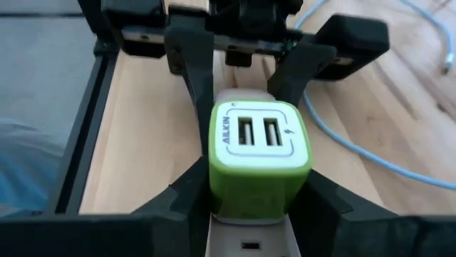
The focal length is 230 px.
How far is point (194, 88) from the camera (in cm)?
13.8
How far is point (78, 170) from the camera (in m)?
0.15
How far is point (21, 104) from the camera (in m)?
1.10
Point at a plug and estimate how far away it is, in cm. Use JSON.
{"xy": [260, 153], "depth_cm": 6.8}
